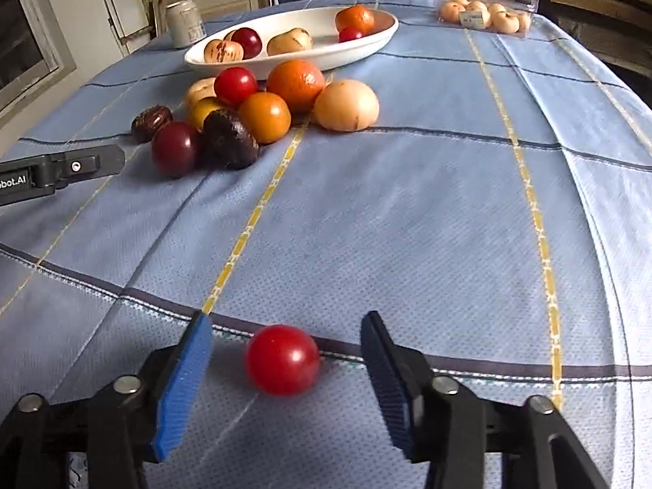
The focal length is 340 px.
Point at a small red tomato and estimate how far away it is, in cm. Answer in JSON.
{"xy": [283, 358], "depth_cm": 10.8}
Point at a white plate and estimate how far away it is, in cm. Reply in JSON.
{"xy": [337, 51], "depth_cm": 27.3}
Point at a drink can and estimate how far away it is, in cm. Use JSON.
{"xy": [186, 23], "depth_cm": 51.7}
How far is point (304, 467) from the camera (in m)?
0.100
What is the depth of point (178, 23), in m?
0.513
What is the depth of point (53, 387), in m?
0.136
